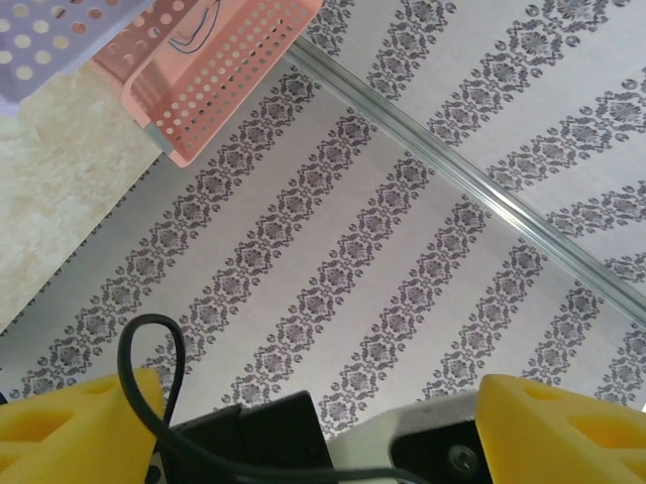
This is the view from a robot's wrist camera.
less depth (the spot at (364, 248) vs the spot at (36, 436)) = the spot at (36, 436)
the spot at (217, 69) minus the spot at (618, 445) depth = 44.6 cm
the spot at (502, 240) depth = 73.8 cm
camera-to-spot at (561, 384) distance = 71.3 cm
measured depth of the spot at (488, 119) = 60.7 cm
